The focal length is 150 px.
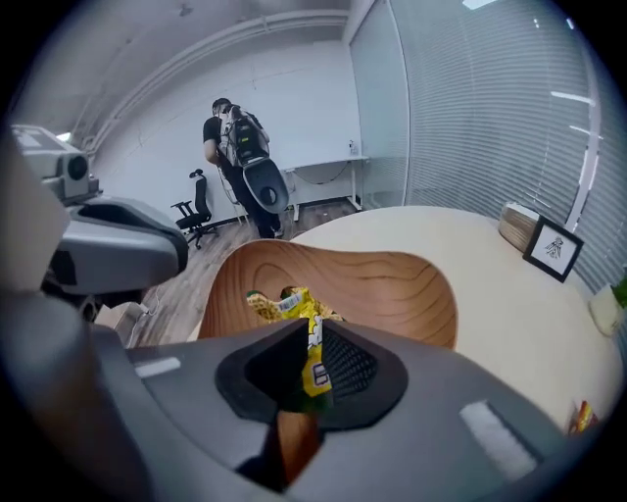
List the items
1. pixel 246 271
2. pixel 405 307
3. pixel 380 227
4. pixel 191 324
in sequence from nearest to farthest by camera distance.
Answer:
pixel 405 307
pixel 246 271
pixel 380 227
pixel 191 324

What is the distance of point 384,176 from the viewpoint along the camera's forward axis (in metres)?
1.40

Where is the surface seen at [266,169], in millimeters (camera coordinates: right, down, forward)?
(-400, -640, 1080)

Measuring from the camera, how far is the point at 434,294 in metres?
0.11

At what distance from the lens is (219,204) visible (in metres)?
2.21

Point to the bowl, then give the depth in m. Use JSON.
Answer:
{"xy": [393, 293], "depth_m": 0.148}

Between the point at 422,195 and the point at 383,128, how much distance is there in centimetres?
81.8

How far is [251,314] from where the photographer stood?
16.8 centimetres

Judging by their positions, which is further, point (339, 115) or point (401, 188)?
point (339, 115)

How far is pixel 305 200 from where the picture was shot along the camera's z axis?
2286 mm

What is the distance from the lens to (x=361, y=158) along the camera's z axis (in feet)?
5.55

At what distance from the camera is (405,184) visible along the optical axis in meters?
1.10

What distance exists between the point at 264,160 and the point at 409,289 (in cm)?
127.2

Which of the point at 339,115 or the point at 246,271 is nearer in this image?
the point at 246,271

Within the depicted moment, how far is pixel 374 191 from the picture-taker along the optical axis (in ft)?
5.68

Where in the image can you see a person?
(229, 136)

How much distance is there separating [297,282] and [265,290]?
1.72 inches

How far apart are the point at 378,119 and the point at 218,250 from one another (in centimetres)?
253.5

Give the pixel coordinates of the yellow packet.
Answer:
[284,303]

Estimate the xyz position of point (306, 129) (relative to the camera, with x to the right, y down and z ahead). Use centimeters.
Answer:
(-13.9, -159.3, 167.8)
